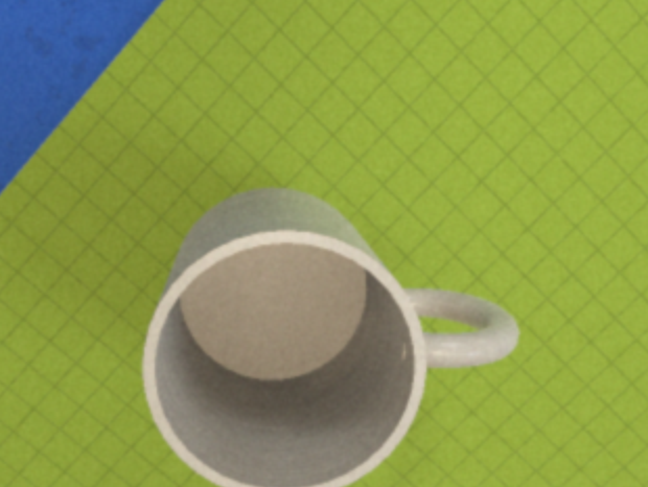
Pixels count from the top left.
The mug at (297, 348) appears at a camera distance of 31.5 centimetres.
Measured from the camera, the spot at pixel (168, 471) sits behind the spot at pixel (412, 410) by 9.8 centimetres.
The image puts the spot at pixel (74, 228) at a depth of 30.3 centimetres.
